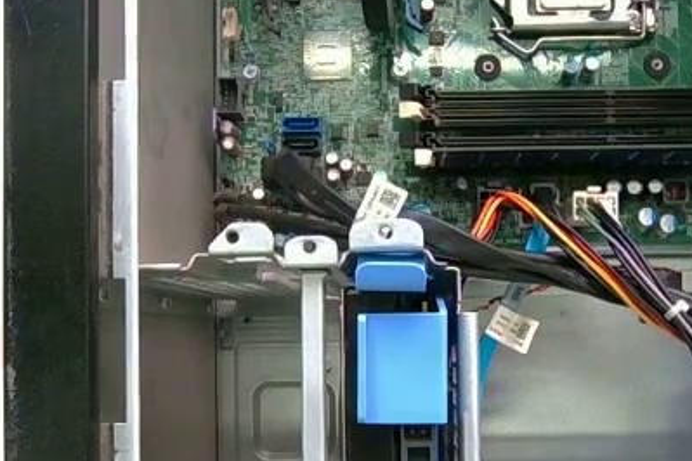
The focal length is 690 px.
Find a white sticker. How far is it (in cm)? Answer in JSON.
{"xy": [515, 330], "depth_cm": 26.2}
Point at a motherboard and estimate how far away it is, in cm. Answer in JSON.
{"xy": [561, 51], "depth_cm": 30.2}
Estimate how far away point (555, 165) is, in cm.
29.3
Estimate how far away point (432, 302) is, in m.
0.170
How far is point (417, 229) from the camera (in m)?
0.161
